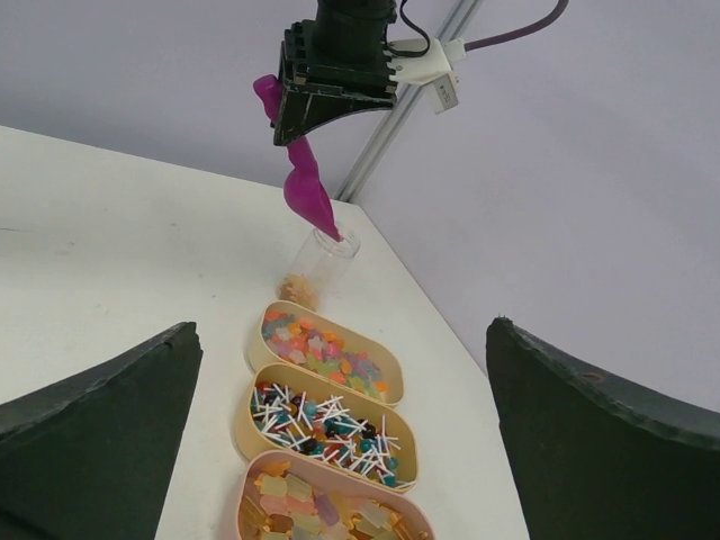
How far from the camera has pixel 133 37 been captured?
672 millimetres

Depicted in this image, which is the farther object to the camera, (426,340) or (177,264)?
(426,340)

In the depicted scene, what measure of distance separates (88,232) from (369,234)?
536 mm

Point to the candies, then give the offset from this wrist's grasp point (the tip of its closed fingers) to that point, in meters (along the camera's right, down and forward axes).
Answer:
(324, 422), offset (-0.032, 0.139, 0.353)

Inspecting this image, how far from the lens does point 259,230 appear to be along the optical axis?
2.481 ft

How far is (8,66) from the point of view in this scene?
2.033ft

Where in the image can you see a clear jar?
(324,264)

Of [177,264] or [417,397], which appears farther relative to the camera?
[417,397]

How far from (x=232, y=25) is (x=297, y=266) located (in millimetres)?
396

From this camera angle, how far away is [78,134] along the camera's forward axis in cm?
71.3

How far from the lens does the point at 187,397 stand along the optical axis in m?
0.136

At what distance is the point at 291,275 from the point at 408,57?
31.3 centimetres

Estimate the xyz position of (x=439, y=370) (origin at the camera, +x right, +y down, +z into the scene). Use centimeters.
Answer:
(11.8, 15.1, 72.9)

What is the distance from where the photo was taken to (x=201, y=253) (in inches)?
24.99

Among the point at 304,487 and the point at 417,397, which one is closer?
the point at 304,487

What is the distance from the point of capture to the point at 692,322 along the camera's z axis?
59.2 centimetres

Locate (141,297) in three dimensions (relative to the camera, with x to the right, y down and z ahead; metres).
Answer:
(-0.239, 0.030, 0.520)

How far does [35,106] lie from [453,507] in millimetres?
757

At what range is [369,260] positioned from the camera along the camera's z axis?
2.895ft
